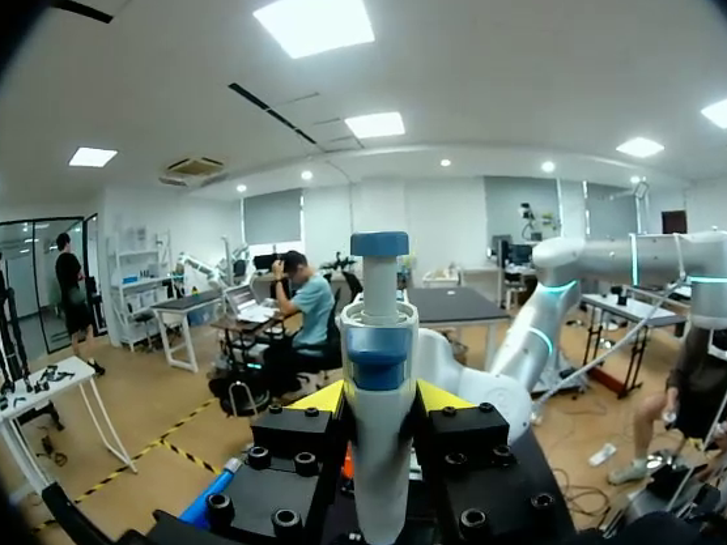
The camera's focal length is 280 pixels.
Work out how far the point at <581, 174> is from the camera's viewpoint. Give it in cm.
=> 386 cm
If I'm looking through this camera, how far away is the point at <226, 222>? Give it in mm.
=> 5701 mm
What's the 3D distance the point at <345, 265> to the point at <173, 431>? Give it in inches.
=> 146 in
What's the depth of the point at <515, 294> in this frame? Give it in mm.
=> 4165 mm
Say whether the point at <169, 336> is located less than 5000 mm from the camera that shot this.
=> yes
